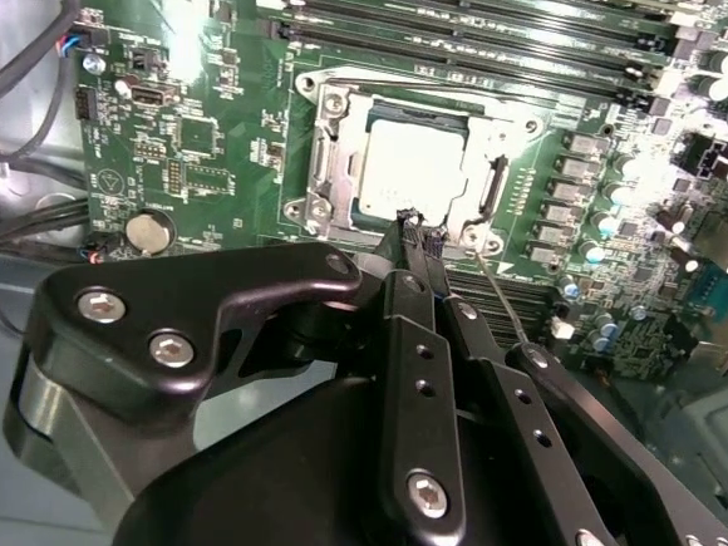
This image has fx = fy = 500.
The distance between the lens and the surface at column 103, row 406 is 7.0 centimetres.
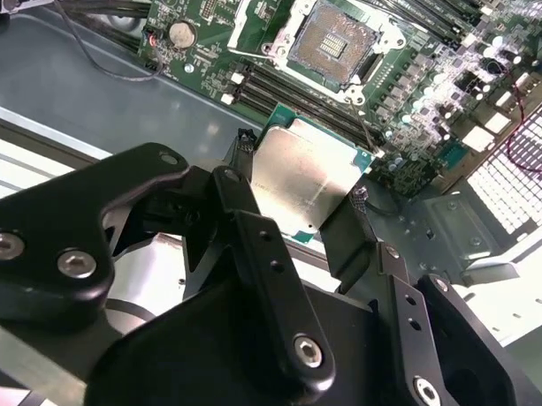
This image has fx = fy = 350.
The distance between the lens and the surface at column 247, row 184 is 11.3 centimetres.
